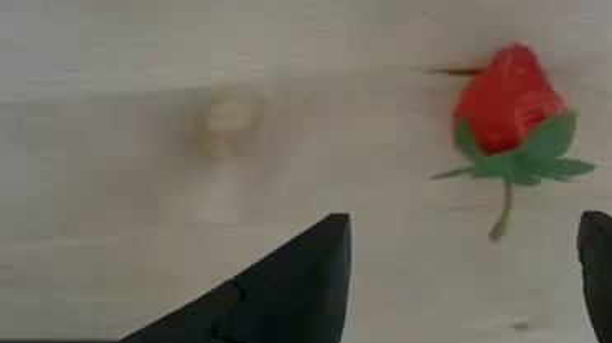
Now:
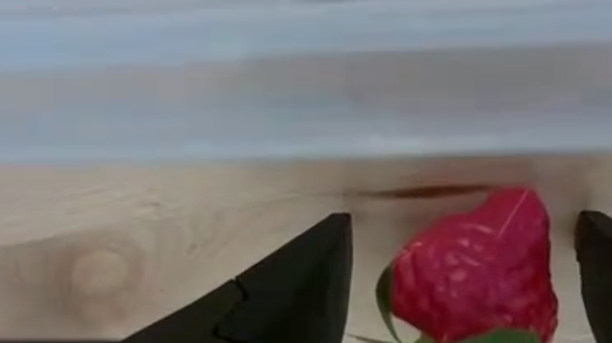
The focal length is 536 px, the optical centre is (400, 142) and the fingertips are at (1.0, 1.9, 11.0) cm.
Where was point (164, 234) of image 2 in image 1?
[283, 91]
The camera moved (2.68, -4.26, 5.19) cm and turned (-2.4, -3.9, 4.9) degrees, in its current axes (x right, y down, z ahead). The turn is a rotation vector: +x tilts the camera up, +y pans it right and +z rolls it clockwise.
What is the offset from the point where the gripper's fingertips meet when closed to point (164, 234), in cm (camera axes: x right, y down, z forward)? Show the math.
Match in image 1: (283, 91)
Lens distortion: small
Corrected for the turn = (283, 91) rotated by (2.4, 3.9, -4.9) degrees = (315, 78)
Parallax in y = 78 - 234 = -156 px
Pixels from centre = 78 - 142 = -64 px
Depth = (focal length · move down - pixels from centre · move ahead) / parallax = (536 · (-4.26) - (-64) · 5.19) / (-156) = (-2283.36 - (-332.16)) / (-156) = -1951.2 / (-156) = 12.5 cm
Right of the camera = (x - centre x) · depth / focal length = (164 - 400) · 12.5 / 536 = -5.5 cm
Down from the camera = (y - centre y) · depth / focal length = (234 - 142) · 12.5 / 536 = 2.1 cm
Offset = (right, down, depth) - fingertips = (-5.5, 2.1, 12.5) - (1.0, 1.9, 11.0) = (-6.5, 0.2, 1.5) cm
Would closing now pinch that exact spot? no
